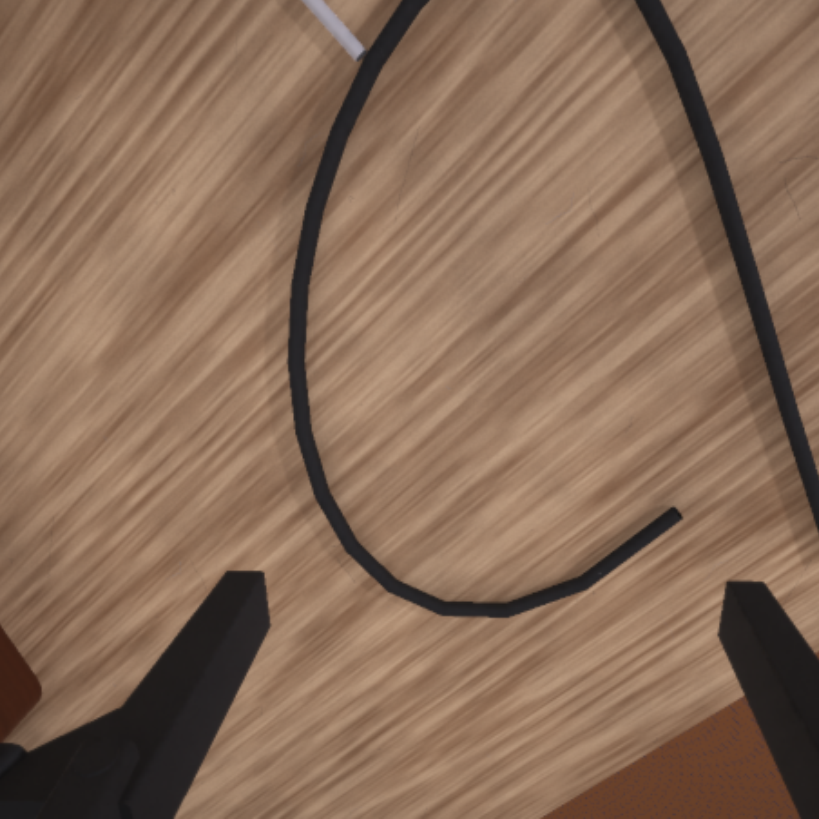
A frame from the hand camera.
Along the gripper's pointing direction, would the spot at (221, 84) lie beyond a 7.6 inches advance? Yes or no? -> No
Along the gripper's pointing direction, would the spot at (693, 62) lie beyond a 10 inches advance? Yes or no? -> No
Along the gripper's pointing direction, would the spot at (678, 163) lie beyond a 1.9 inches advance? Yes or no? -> Yes
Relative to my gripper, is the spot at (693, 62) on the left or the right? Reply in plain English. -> Easy: right.
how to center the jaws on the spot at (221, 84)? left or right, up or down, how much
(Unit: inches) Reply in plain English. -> Jog 3.3 inches to the left and 3.9 inches up.
